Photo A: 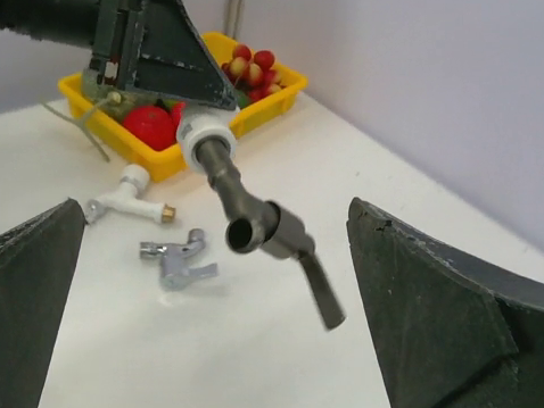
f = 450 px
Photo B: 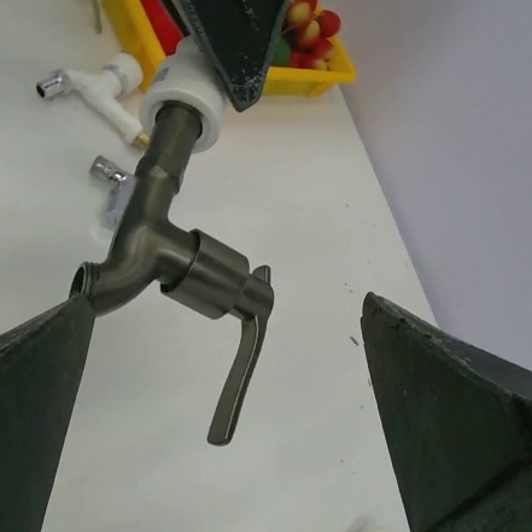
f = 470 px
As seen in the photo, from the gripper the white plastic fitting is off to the left.
